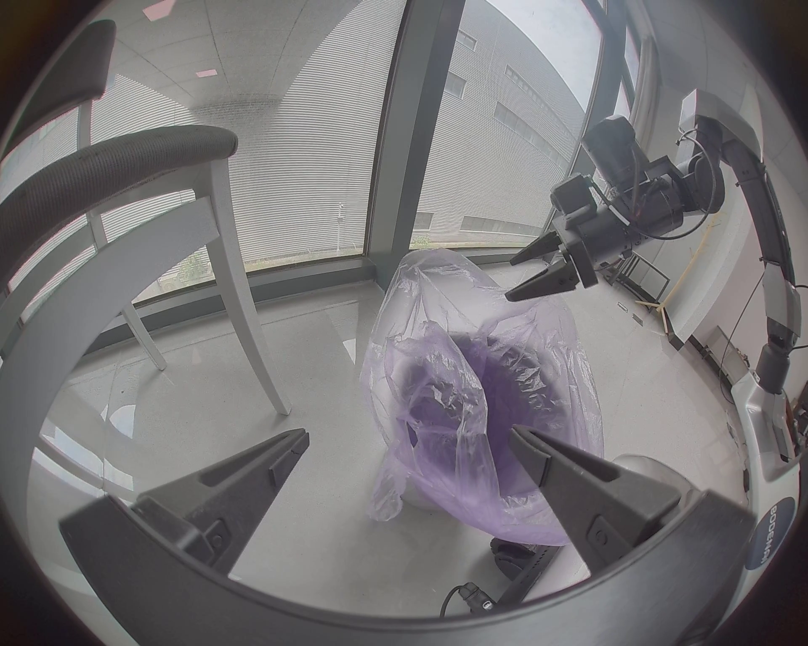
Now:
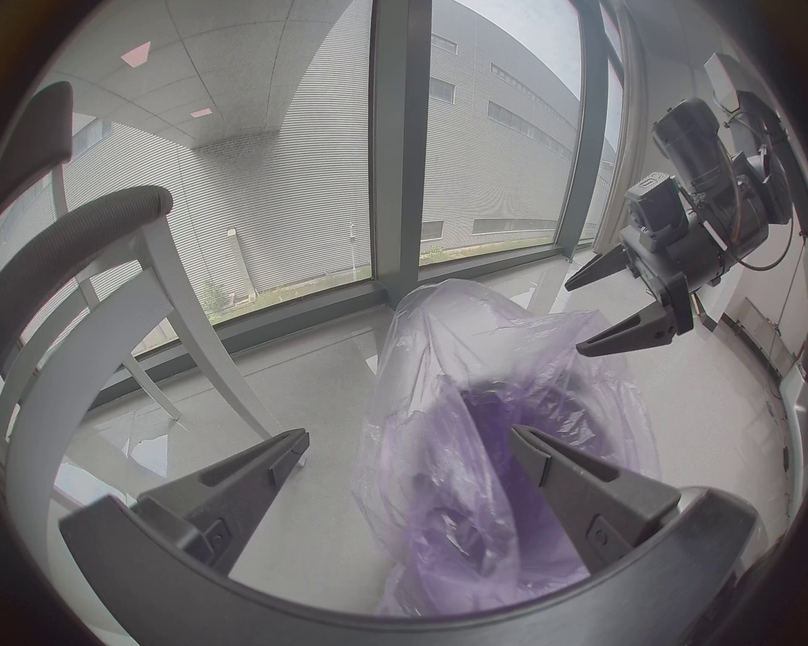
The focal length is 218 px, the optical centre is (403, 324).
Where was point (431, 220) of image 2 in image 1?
[422, 210]
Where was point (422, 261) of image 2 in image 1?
[411, 247]
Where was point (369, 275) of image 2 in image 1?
[360, 251]
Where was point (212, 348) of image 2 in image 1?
[234, 280]
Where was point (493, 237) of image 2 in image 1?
[479, 233]
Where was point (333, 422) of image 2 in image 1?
[316, 379]
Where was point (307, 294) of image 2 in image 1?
[299, 262]
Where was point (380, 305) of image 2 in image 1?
[367, 280]
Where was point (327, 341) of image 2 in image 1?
[315, 307]
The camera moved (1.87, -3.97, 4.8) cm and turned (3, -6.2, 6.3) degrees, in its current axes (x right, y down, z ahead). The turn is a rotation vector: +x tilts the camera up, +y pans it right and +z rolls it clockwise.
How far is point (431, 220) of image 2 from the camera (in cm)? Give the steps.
In image 1: (422, 210)
Lens distortion: too large to triangulate
Depth by eye ≈ 73.4 cm
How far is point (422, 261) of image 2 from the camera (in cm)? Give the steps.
In image 1: (411, 247)
Lens distortion: small
Without the rotation = (411, 247) rotated by (-3, 6.2, -6.3) degrees = (427, 257)
Disparity in x = 427 - 422 = 5 px, too small to triangulate
Depth by eye ≈ 82.3 cm
